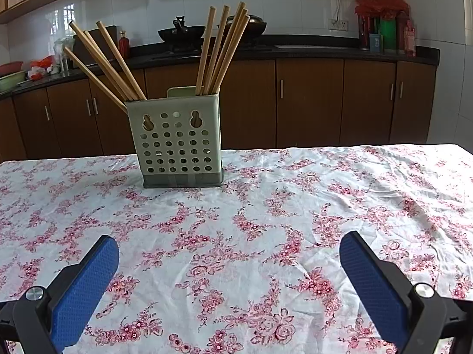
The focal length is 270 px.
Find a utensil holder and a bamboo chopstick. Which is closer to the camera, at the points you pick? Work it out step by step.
Utensil holder: pixel (176, 131), depth ~ 36.9 cm
Bamboo chopstick: pixel (133, 82), depth ~ 32.5 cm
Depths: 32.5 < 36.9
Answer: bamboo chopstick
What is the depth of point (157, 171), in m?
0.402
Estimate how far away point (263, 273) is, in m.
0.248
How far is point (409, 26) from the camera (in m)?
1.330
